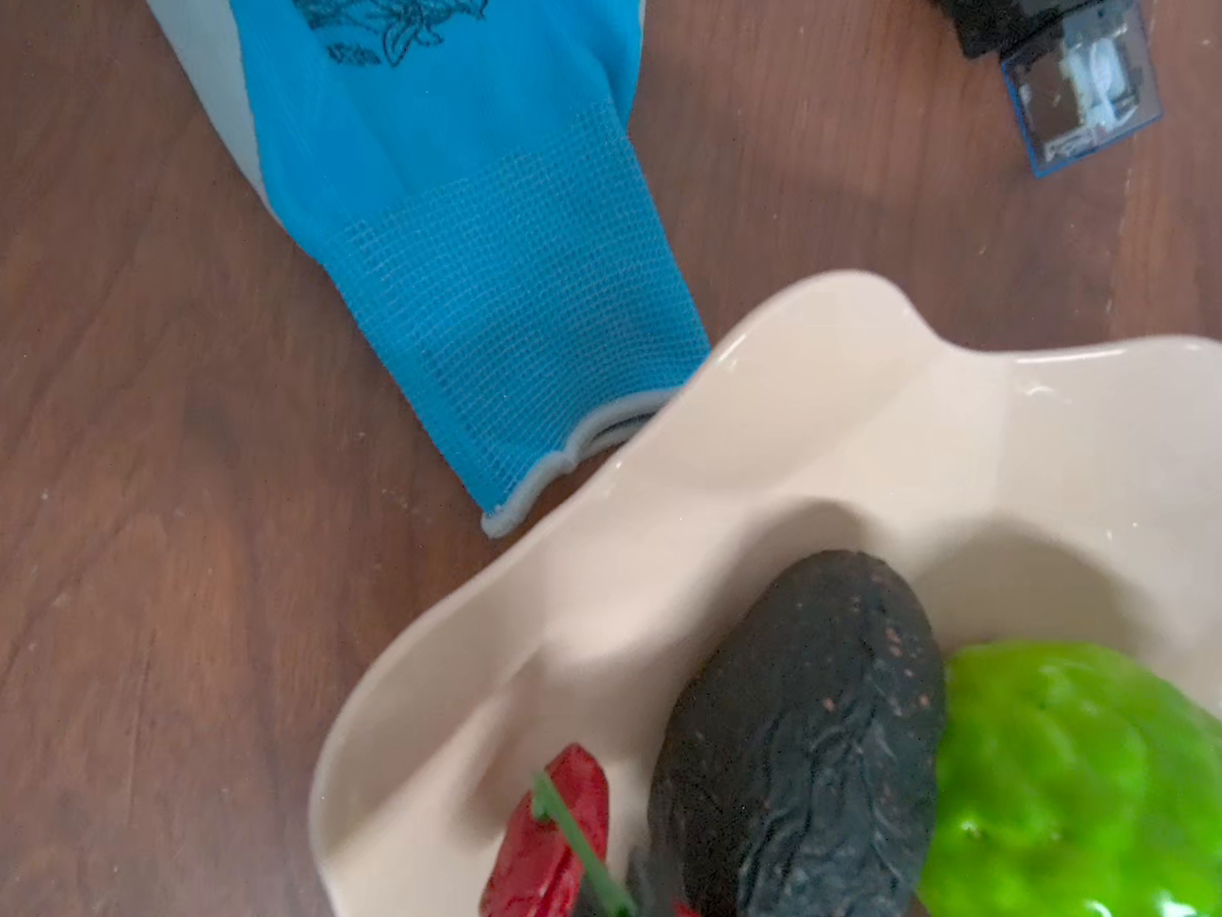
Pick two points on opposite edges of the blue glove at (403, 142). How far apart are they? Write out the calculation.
Real size: about 9.4 cm
Opposite edges: (272, 214), (643, 13)
Size in pixels = sqrt((643 - 272)^2 + (214 - 13)^2) = 422 px
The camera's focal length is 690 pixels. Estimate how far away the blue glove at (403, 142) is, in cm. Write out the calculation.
Depth = focal length * real size / size in pixels = 690 * 9.4 / 422 = 15.4 cm
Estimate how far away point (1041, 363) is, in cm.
14.3
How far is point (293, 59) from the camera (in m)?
0.135
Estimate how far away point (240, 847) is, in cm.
15.7
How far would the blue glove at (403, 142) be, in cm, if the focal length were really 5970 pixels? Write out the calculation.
Depth = focal length * real size / size in pixels = 5970 * 9.4 / 422 = 133.0 cm
